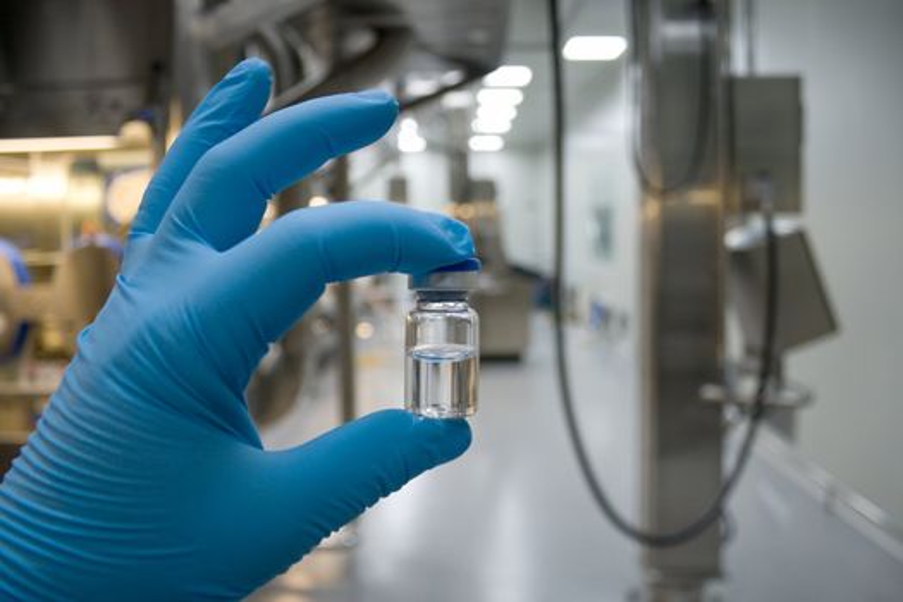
Prompt: teleop here, will the glass vial fit between the pads at 3 centimeters open? (yes/no)
Response: yes

Prompt: At what distance from the camera does the glass vial appear? Answer in a sentence.
Response: The glass vial sits 26.2 centimeters from the camera.

Prompt: Say how far the vial cap seen at (x=448, y=277) is from the glass vial seen at (x=442, y=344). Answer in a sentence.
Response: Taking depth into account, the vial cap seen at (x=448, y=277) and the glass vial seen at (x=442, y=344) are 2.6 centimeters apart.

Prompt: Work out how far the vial cap seen at (x=448, y=277) is from the camera's viewpoint. Answer in a sentence.
Response: From where the picture was taken, the vial cap seen at (x=448, y=277) is about 24.3 centimeters away.

Prompt: How long is the vial cap seen at (x=448, y=277) in actual size? Answer in a sentence.
Response: The estimated length of the vial cap seen at (x=448, y=277) is 1.9 centimeters.

